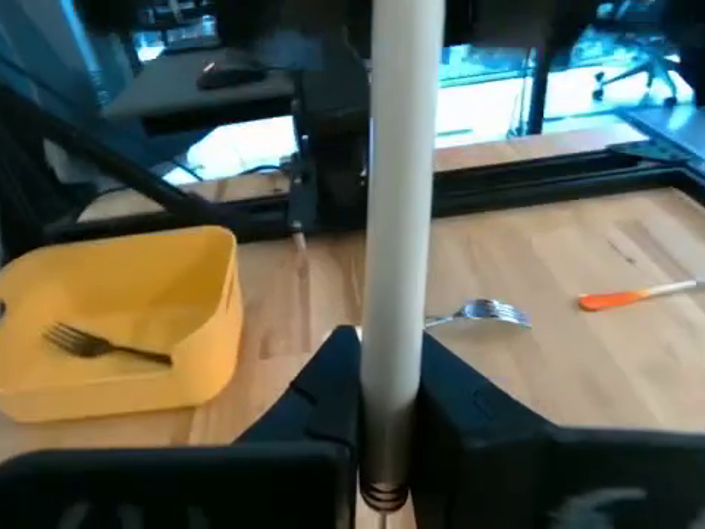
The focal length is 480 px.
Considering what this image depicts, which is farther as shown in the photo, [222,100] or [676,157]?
[222,100]

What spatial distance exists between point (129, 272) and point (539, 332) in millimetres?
355

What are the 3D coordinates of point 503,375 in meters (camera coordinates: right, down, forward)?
(0.109, 0.081, 0.353)

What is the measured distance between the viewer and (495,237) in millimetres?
496

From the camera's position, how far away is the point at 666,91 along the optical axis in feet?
9.905

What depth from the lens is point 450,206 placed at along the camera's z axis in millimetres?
535

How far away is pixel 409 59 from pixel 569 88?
371.1cm

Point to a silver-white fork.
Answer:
(492,310)

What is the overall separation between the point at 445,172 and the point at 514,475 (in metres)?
0.567

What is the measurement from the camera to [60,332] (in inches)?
16.56

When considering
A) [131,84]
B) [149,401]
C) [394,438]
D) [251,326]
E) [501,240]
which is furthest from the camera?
[131,84]

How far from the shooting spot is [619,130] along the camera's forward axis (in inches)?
25.48

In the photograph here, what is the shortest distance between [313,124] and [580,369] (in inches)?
12.11

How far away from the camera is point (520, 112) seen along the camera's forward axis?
9.224ft

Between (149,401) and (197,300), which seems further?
(197,300)

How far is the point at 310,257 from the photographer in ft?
1.638

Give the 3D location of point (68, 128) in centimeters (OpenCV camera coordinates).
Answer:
(-27.4, -13.1, 44.3)

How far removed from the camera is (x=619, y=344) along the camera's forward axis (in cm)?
36.6
